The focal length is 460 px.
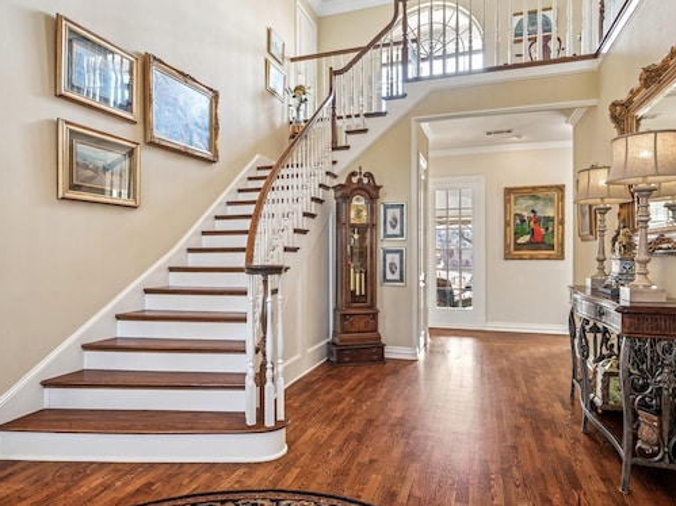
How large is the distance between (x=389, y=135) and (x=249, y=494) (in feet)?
13.6

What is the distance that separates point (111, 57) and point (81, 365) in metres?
2.30

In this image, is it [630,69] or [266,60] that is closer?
[630,69]

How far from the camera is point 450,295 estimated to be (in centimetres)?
754

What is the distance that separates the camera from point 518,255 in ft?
23.8

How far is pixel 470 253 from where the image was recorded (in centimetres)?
747

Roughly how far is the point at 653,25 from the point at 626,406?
2446mm

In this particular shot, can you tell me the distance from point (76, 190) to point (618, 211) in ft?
13.2

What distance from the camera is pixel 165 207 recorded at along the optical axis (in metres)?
4.18

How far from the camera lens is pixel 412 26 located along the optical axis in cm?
775

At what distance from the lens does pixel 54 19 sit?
2999 millimetres

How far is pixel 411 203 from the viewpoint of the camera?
531cm

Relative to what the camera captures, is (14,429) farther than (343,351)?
No

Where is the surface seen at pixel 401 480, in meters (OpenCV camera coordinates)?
(0.32, 1.17, 2.38)

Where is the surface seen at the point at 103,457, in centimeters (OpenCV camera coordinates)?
(-131, 115, 254)

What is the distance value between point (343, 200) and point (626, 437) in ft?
11.1

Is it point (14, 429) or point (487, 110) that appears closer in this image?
point (14, 429)

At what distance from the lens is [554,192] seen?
7130mm

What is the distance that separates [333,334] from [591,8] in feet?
15.4

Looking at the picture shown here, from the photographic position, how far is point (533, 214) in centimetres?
721

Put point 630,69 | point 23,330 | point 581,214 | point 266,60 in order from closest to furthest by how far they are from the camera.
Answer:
point 23,330
point 630,69
point 581,214
point 266,60

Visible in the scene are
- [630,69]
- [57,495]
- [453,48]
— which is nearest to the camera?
[57,495]

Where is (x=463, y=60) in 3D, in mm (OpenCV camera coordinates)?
(1917, -2947, 7156)
